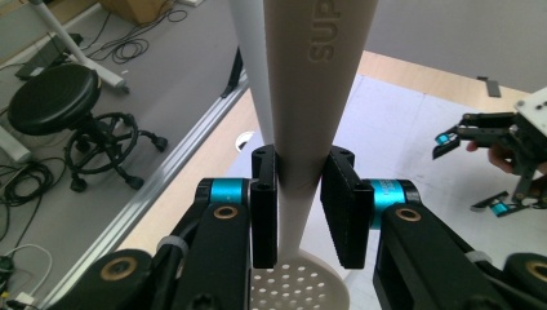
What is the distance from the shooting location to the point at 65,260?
111.4 centimetres

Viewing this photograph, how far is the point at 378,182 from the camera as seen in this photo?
8.5cm

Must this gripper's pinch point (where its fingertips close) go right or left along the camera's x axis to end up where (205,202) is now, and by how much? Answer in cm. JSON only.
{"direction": "left", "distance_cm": 2.9}

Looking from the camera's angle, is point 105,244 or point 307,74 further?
point 105,244

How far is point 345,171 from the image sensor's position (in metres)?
0.09

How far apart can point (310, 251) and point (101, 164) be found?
49.59 inches

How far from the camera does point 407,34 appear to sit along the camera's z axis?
1.54m

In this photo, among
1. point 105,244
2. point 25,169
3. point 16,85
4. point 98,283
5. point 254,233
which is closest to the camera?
point 98,283

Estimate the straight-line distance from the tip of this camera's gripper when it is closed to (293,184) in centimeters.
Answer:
0.8

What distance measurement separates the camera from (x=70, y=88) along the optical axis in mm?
970

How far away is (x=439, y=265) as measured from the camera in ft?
0.17

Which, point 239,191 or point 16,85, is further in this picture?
point 16,85

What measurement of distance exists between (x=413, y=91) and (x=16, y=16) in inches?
71.21

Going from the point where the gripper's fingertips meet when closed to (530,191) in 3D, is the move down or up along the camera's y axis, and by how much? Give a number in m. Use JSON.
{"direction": "down", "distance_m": 0.035}

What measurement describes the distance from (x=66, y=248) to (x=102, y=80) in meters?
0.92

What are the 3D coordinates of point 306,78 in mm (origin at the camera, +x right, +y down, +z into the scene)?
(8, -18, 65)

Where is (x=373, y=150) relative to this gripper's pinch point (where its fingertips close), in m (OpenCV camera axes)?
(0.165, -0.016, 0.378)

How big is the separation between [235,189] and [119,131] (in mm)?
1506

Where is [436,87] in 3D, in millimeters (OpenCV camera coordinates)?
(333, -139, 569)

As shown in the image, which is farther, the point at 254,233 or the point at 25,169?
the point at 25,169

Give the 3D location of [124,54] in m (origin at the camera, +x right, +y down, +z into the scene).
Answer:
(-0.944, -0.634, 1.760)

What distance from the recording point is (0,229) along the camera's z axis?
3.982 feet

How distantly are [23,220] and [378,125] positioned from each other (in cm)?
151.6

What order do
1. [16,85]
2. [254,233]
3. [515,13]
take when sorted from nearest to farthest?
[254,233]
[515,13]
[16,85]

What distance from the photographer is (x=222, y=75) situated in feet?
5.19

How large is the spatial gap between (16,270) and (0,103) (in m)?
1.08

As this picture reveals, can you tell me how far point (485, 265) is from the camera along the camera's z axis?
0.197ft
